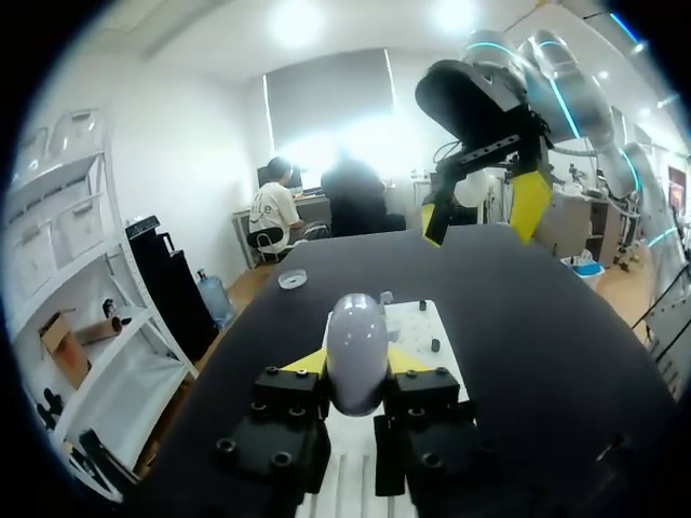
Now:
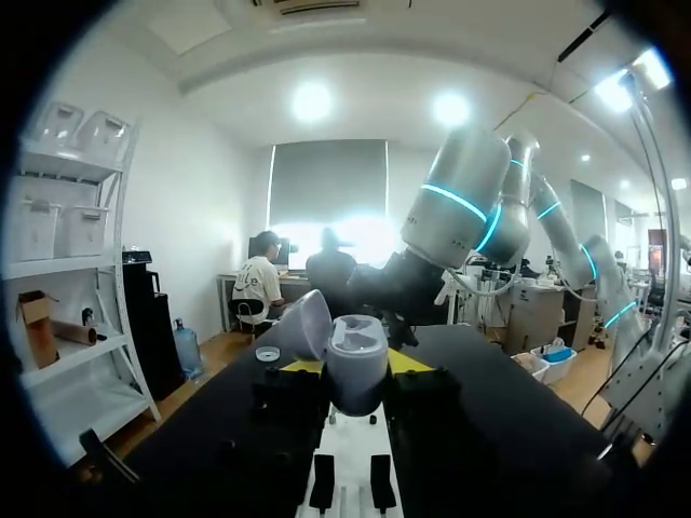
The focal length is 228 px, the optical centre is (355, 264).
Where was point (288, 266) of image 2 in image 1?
[302, 187]
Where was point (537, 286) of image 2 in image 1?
[563, 193]
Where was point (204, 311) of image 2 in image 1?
[225, 253]
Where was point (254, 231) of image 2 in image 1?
[261, 161]
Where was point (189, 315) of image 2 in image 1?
[210, 262]
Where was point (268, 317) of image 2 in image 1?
[289, 243]
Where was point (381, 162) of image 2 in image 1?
[383, 70]
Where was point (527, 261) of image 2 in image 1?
[551, 166]
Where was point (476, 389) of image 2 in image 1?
[538, 297]
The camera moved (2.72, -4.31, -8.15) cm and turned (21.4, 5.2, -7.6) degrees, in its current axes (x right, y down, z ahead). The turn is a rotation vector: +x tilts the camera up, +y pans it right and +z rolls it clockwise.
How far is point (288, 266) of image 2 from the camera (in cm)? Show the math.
Same point in image 1: (302, 187)
Lens distortion: small
Corrected for the turn = (302, 187) rotated by (-21.4, -5.2, 7.6) degrees = (288, 267)
Disparity in y = 267 - 266 = 1 px, too small to triangulate
Depth ≈ 259.9 cm
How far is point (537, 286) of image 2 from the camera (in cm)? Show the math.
Same point in image 1: (563, 193)
Lens distortion: too large to triangulate
Depth ≈ 137.6 cm
